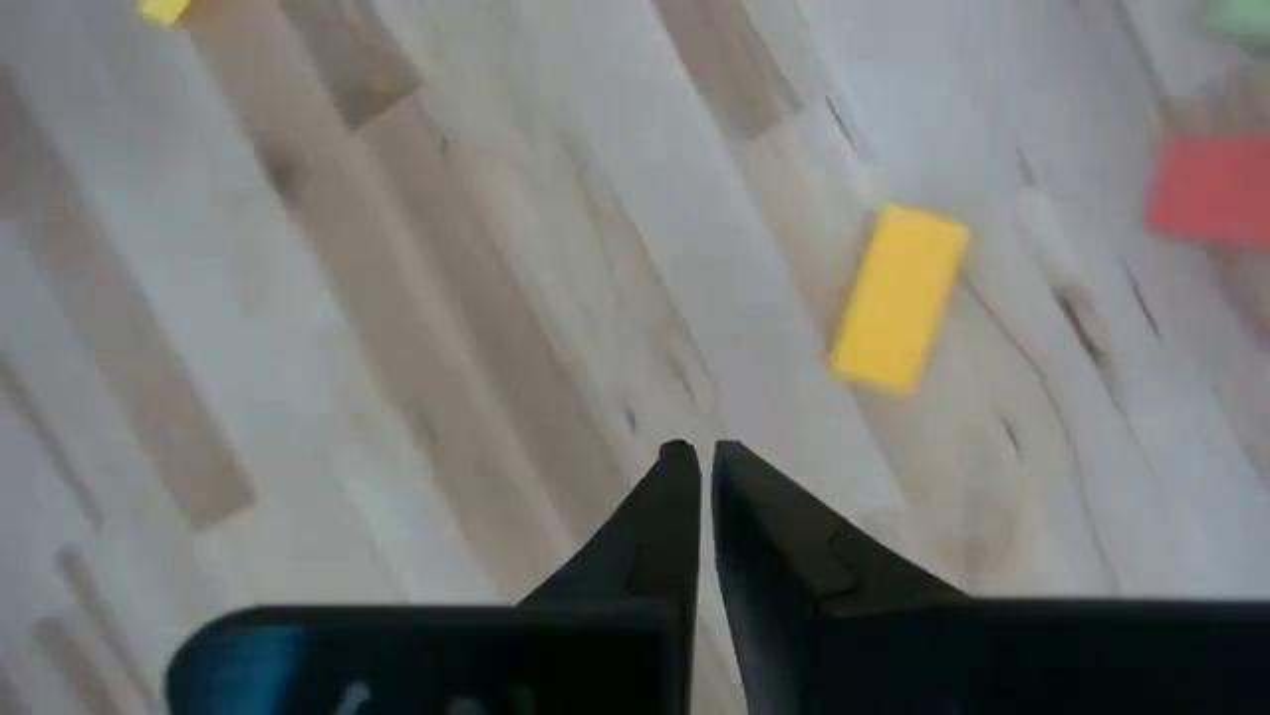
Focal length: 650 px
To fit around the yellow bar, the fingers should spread 3.1 centimeters.
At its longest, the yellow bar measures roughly 6.2 centimeters.
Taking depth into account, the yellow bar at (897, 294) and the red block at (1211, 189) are 10.1 centimeters apart.
